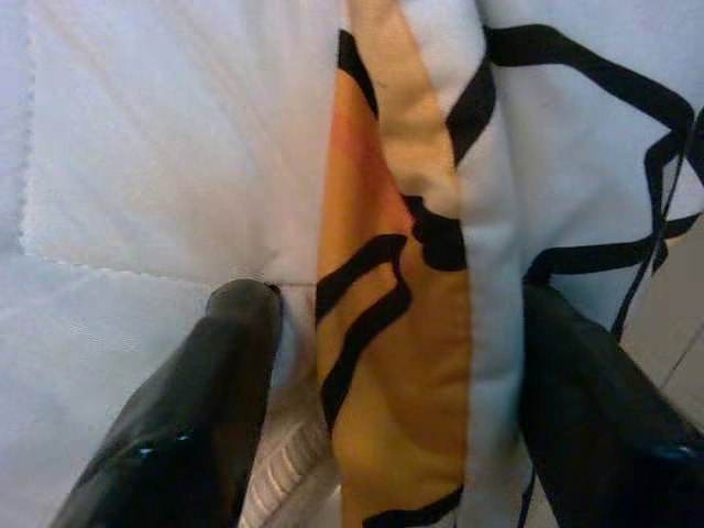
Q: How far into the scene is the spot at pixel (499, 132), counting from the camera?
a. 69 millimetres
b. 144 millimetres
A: a.
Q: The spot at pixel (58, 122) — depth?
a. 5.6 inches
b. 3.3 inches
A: b.
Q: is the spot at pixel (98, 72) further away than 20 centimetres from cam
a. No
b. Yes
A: a.
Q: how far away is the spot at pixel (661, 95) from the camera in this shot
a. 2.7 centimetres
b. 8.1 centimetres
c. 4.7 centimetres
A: b.
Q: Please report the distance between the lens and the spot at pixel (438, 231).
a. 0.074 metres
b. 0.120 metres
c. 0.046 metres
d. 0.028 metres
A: a.
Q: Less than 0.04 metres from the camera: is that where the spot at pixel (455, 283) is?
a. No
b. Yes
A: a.
